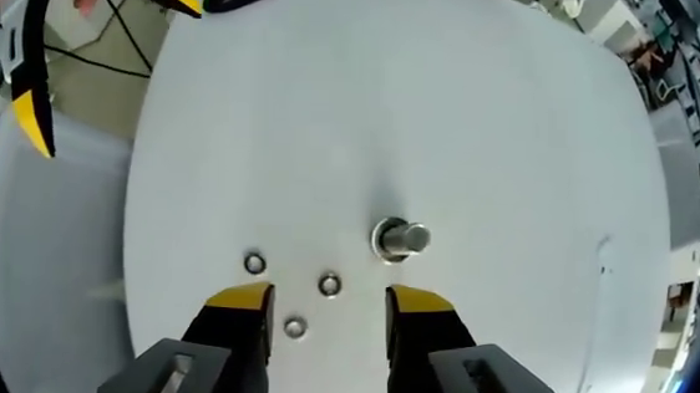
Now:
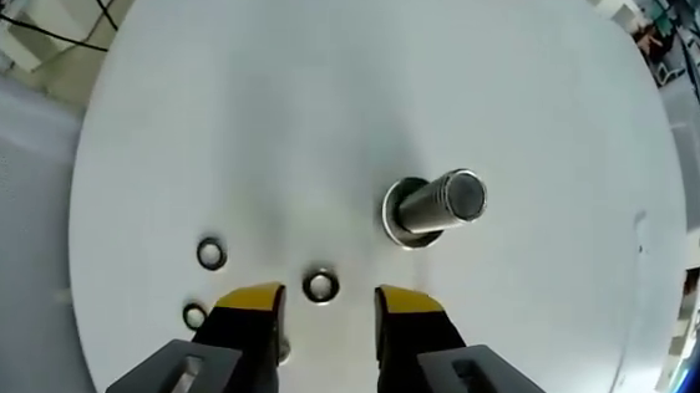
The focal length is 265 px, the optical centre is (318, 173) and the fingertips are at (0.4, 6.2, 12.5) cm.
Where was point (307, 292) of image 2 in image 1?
[320, 289]
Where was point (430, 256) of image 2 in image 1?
[403, 271]
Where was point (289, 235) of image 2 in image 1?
[307, 248]
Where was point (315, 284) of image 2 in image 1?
[327, 283]
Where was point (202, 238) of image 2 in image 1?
[247, 252]
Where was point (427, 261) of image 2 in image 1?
[402, 275]
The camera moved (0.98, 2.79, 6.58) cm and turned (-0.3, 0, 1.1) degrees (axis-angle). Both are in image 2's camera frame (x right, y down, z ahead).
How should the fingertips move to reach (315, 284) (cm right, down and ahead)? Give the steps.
Same point in image 1: (327, 283)
Lens distortion: small
Without the rotation = (327, 283) rotated by (0.3, 0, -1.1) degrees = (329, 281)
Disparity in x = 329 − 315 = 14 px
Pixels from centre = 329 − 318 = 11 px
Depth = (focal length × move right − pixels from centre × move ahead) ÷ disparity = (265 × 0.98 − 11 × 6.58) ÷ 14 = (259.7 − 72.38) ÷ 14 = 187.32 ÷ 14 = 13.4 cm
Right of the camera ≈ -0.2 cm
Down from the camera ≈ 6.0 cm
Offset = (right, down, depth) − fingertips = (-0.2, 6.0, 13.4) − (0.4, 6.2, 12.5) = (-0.6, -0.2, 0.9) cm
Would the fingertips close on that exact spot? maybe
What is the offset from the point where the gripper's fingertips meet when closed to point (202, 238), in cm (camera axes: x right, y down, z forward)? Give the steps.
Same point in image 1: (247, 252)
Lens distortion: too large to triangulate
Estimated depth ≈ 14.0 cm
Right of the camera ≈ -6.7 cm
Down from the camera ≈ 3.7 cm
Offset = (right, down, depth) − fingertips = (-6.7, 3.7, 14.0) − (0.4, 6.2, 12.5) = (-7.1, -2.5, 1.5) cm
Would the fingertips close on that exact spot? no
